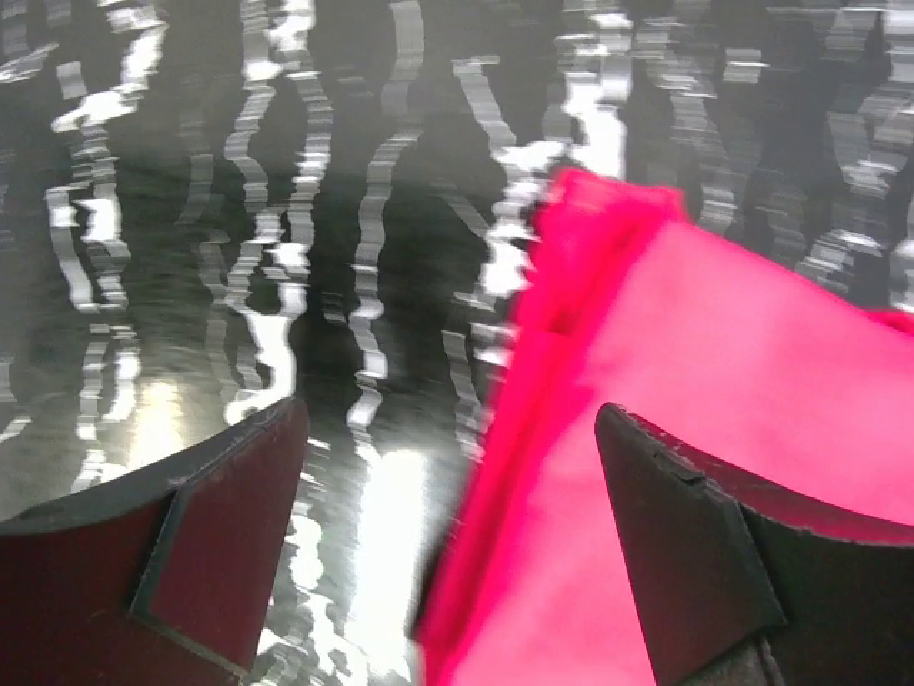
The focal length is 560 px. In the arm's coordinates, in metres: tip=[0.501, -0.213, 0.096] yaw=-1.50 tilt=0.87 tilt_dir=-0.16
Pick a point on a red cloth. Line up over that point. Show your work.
Red cloth: pixel (649, 315)
Going straight down, the gripper lands at: (401, 390)
Gap right in the picture ≈ 0.091 m
Gap up in the picture ≈ 0.031 m
Picture right, in the arm's axes = (cos(yaw), sin(yaw)) = (cos(-1.50), sin(-1.50)) = (0.071, -0.997)
Picture up, in the arm's axes = (-sin(yaw), cos(yaw)) = (0.997, 0.071)
Move = gap right * picture right + gap up * picture up = 0.091 * (0.071, -0.997) + 0.031 * (0.997, 0.071) = (0.037, -0.089) m
New position = tip + move = (0.501, -0.213) + (0.037, -0.089) = (0.538, -0.302) m
Length of the move = sqrt(0.037^2 + (-0.089)^2) = 0.096 m
Already lined up (within 0.02 m)? 0.096 >= 0.02, so no
